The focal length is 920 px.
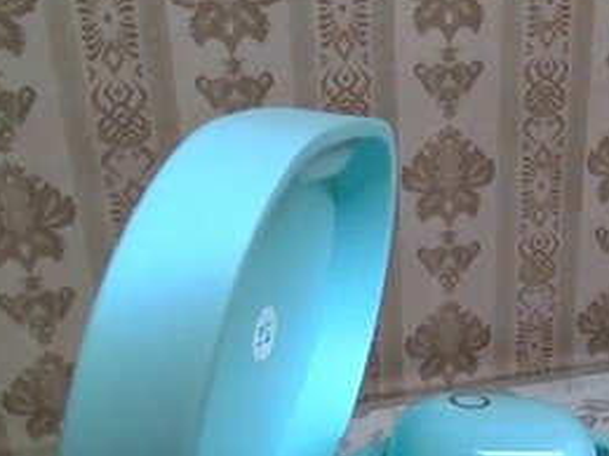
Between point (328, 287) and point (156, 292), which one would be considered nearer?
point (156, 292)

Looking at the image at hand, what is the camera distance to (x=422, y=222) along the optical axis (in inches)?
26.15

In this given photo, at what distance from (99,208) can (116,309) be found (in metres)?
0.589

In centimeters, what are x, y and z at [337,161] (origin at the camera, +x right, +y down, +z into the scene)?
(0.3, -0.6, 8.7)

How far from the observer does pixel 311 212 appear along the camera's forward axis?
9.3 cm

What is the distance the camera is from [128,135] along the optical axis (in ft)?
2.022

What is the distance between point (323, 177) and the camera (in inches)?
3.54

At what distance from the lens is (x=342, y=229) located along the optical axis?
0.100 m

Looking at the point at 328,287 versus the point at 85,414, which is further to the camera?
the point at 328,287

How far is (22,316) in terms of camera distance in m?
0.655

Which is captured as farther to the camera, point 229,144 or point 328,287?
point 328,287

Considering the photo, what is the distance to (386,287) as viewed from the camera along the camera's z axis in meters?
0.681

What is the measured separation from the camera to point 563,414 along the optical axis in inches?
3.54

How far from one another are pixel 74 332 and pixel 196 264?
631 millimetres

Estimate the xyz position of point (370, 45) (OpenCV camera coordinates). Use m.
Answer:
(0.045, -0.120, 0.612)

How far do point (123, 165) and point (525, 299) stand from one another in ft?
1.018

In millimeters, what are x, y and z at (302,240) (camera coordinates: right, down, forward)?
(0, 1, 94)

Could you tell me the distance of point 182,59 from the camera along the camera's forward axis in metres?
0.603

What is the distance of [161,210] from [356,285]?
4.9 centimetres

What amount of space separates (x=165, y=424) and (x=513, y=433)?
0.142 ft
